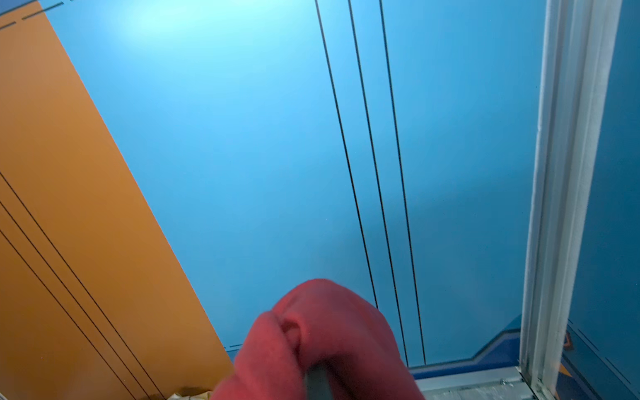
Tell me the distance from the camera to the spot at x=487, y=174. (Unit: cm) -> 42.7
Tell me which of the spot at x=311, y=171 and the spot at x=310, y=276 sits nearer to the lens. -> spot at x=311, y=171
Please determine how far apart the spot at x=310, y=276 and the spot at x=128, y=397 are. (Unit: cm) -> 55.7
